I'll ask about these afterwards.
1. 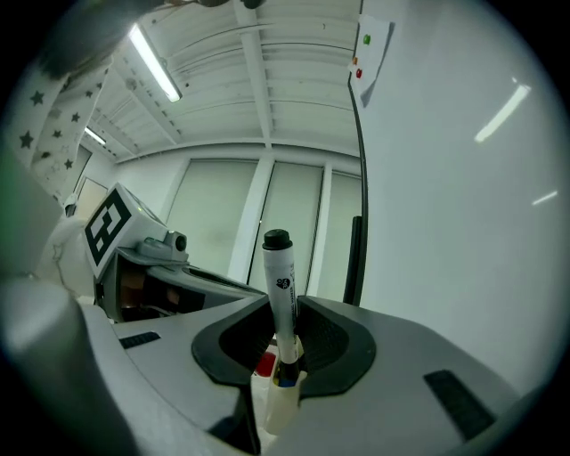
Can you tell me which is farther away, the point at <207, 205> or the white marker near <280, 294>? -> The point at <207, 205> is the farther one.
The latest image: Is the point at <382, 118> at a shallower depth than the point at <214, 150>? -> Yes
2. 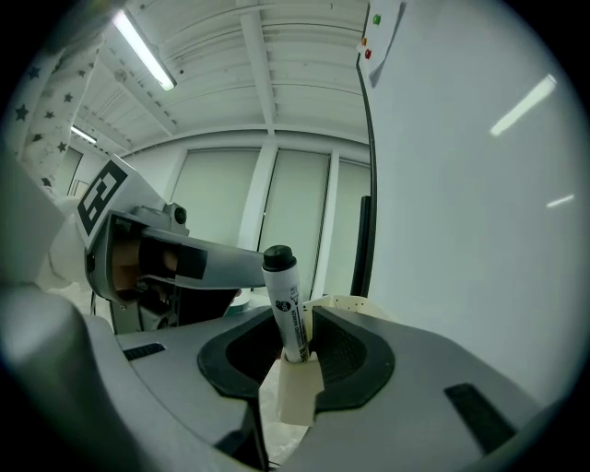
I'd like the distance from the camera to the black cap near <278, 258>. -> Approximately 7 cm.
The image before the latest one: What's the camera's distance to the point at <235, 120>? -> I'd say 182 cm.
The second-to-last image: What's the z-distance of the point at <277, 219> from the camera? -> About 202 cm from the camera.
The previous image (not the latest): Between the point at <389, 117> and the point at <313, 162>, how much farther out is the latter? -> 194 cm, approximately.
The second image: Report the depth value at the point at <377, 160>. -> Estimated at 20 cm.
